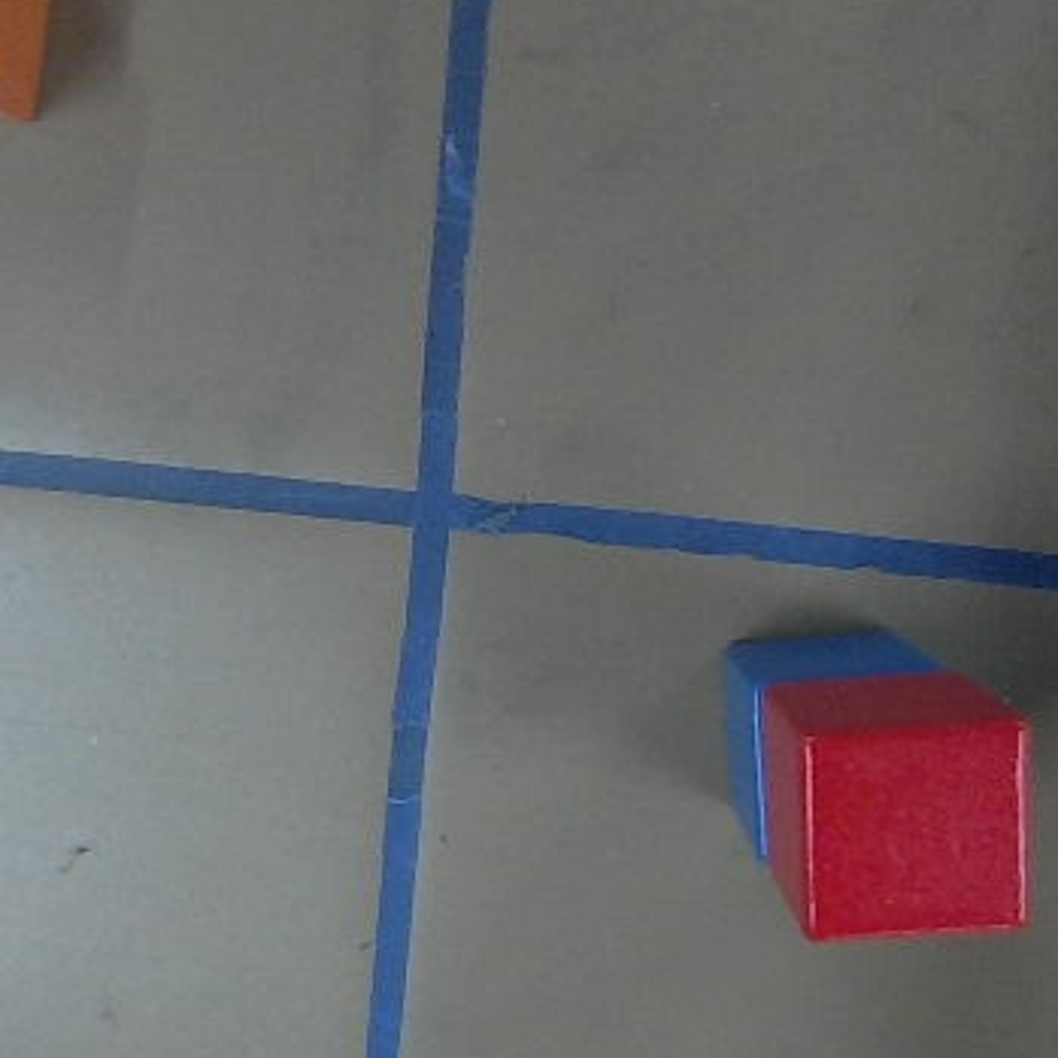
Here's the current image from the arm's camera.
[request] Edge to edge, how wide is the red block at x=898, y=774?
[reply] Roughly 6 cm.
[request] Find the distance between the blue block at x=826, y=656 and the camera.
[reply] Around 37 cm.
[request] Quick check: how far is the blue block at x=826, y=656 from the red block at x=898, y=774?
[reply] Somewhere around 7 cm.
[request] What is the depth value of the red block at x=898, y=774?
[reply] Maybe 30 cm.
